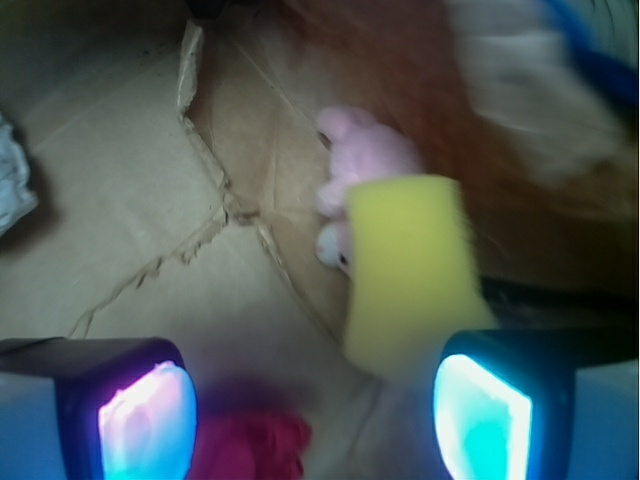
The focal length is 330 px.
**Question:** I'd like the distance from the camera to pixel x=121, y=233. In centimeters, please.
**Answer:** ~11.9 centimeters.

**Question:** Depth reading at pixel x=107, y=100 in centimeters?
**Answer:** ~12.3 centimeters.

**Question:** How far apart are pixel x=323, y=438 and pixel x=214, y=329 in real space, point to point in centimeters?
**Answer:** ~6.3 centimeters.

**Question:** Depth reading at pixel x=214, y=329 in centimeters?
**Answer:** ~12.4 centimeters.

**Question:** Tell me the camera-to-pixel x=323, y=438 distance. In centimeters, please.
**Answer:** ~13.0 centimeters.

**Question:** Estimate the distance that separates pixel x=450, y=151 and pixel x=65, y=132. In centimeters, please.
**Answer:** ~14.8 centimeters.

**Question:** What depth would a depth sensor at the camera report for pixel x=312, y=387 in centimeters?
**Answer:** ~13.1 centimeters.

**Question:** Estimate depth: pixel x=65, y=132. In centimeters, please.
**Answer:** ~11.7 centimeters.

